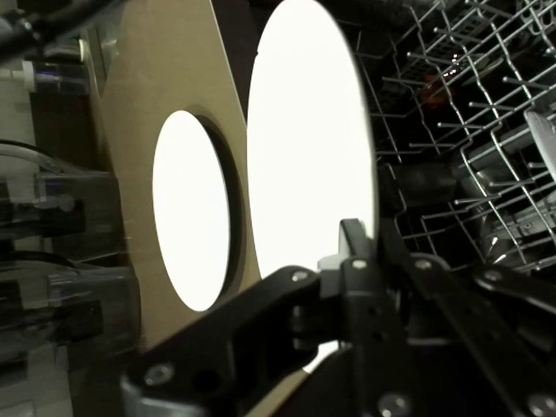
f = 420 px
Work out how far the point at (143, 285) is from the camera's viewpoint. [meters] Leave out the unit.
0.678

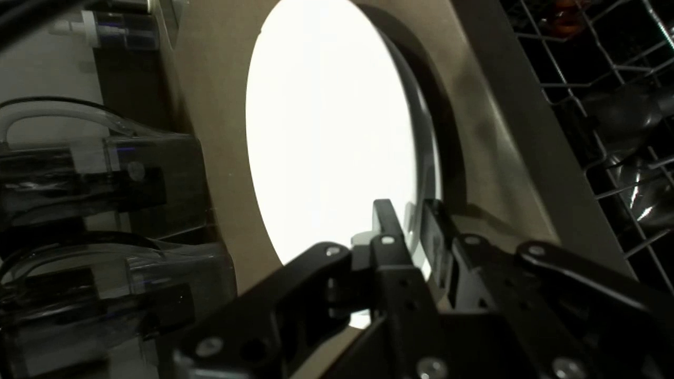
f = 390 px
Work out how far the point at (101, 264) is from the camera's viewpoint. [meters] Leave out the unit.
0.475

